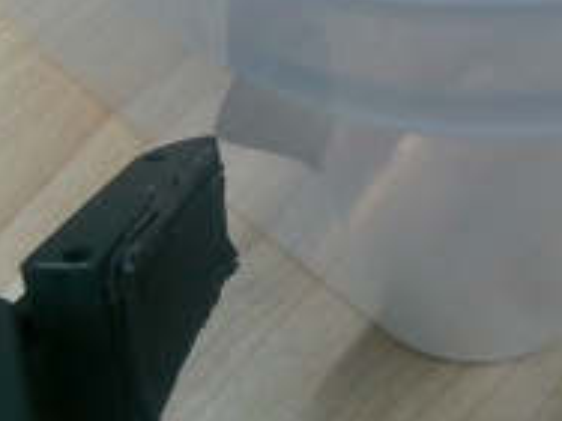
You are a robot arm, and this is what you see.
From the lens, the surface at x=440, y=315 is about 4 inches away.
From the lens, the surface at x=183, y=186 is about 3 inches away.
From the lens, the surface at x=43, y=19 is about 8 inches away.
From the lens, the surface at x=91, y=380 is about 3 inches away.
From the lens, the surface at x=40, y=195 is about 6 inches away.
